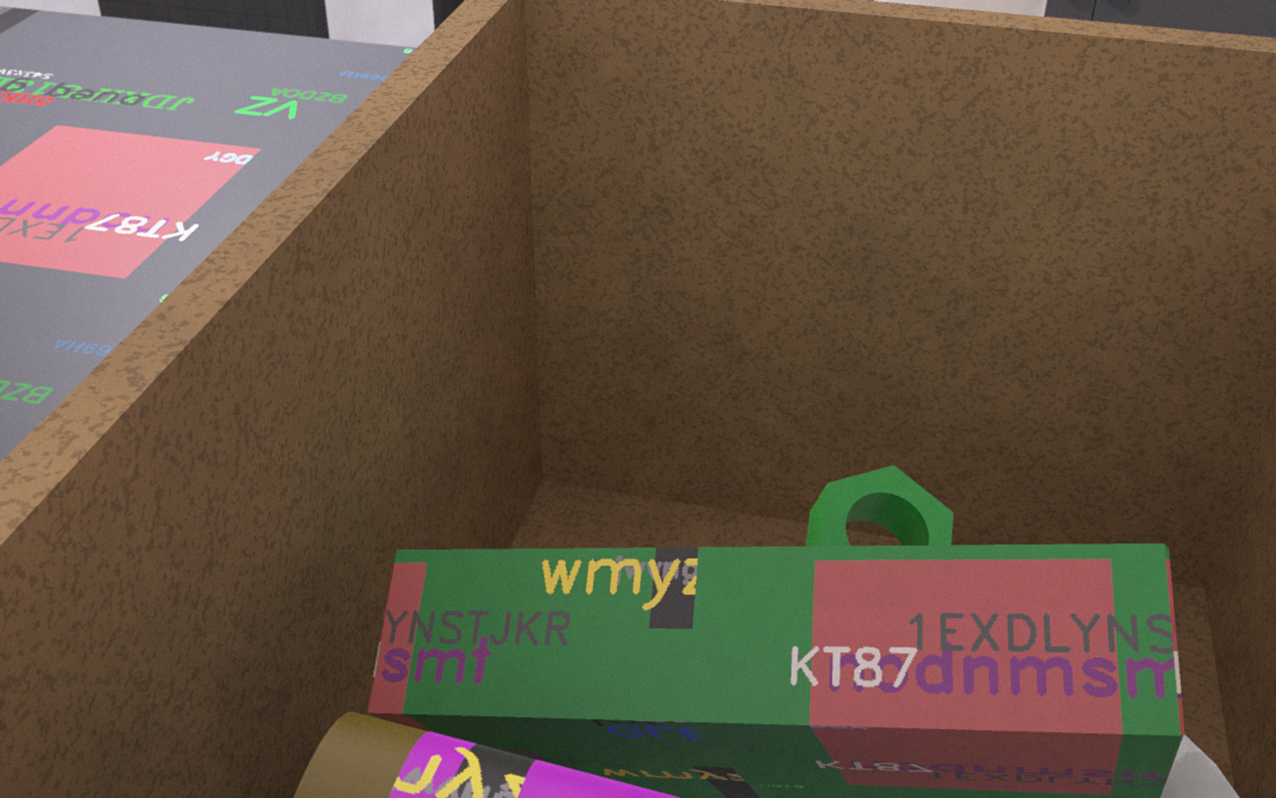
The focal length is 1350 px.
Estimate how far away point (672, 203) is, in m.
0.49
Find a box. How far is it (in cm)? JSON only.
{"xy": [798, 666], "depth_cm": 27.5}
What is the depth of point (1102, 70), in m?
0.43
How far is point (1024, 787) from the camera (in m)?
0.31
